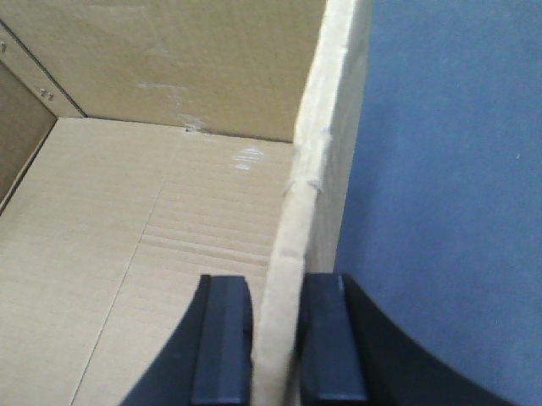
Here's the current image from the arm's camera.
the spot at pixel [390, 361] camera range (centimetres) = 7.0
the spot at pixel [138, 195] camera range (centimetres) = 35.0
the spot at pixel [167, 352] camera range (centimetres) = 7.8
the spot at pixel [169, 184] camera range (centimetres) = 35.0
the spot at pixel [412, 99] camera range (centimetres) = 54.2
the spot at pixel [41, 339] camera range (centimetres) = 30.3
